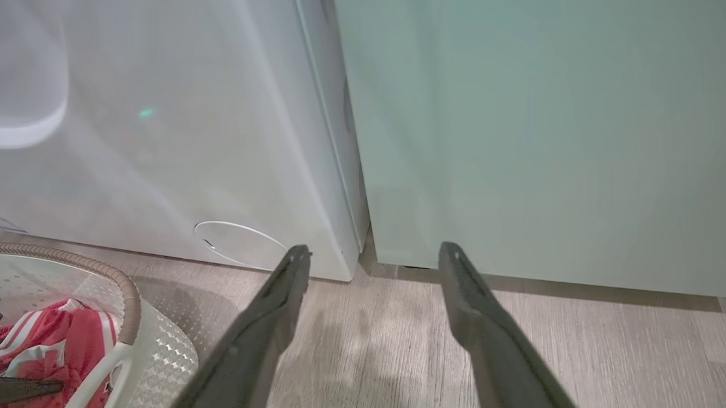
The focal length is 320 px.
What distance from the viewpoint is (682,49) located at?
0.387 ft

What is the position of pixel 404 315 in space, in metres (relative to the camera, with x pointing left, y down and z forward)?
(-0.050, 0.136, 0.385)

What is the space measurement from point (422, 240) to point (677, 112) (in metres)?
0.18

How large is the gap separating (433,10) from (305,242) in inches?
9.47

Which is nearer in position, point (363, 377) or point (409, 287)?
point (363, 377)

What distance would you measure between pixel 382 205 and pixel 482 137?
96 millimetres

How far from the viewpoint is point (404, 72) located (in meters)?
0.15

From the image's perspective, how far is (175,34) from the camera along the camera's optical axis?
0.15 m

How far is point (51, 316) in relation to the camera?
1.179 feet

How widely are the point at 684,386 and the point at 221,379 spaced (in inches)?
18.21

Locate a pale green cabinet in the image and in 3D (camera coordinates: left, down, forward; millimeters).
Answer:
(541, 130), at (-93, -38, 163)

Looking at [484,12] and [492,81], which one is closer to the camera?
[484,12]

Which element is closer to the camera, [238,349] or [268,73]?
[238,349]

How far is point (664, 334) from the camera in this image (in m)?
0.34

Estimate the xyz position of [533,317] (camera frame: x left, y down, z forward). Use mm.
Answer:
(-199, 133, 366)

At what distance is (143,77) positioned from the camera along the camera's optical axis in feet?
0.58

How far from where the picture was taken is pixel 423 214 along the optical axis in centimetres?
24.5

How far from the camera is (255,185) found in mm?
249

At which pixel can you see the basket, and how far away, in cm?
(130, 299), 27.1 cm
